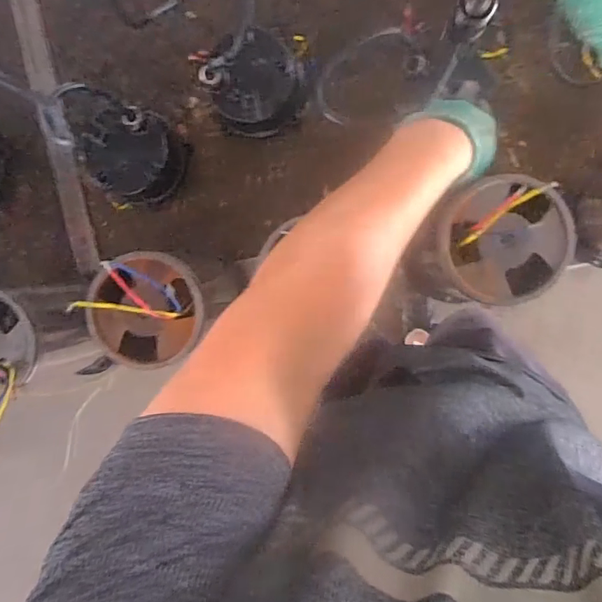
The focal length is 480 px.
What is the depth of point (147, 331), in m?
0.457
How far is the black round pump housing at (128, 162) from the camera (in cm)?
63.6
